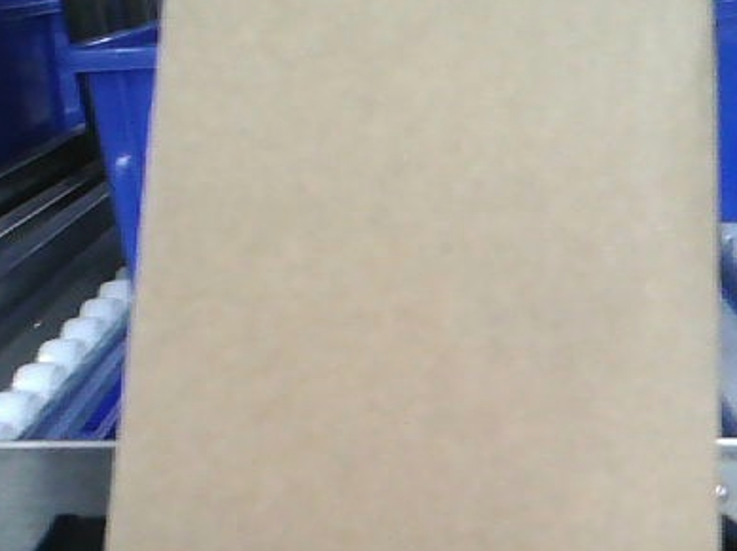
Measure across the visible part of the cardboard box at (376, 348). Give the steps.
Physical span ~ 5.1 cm
Opposite edges: (131, 348), (717, 348)
Apparent span = 717 - 131 = 586 px
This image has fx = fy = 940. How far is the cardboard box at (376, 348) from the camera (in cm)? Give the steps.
Depth = focal length * physical span / apparent span = 940 * 5.1 / 586 = 8.2 cm
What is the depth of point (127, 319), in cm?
66.2
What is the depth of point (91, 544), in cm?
10.4
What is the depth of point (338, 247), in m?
0.082
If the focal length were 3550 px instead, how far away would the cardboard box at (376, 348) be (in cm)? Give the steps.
Depth = focal length * physical span / apparent span = 3550 * 5.1 / 586 = 30.9 cm
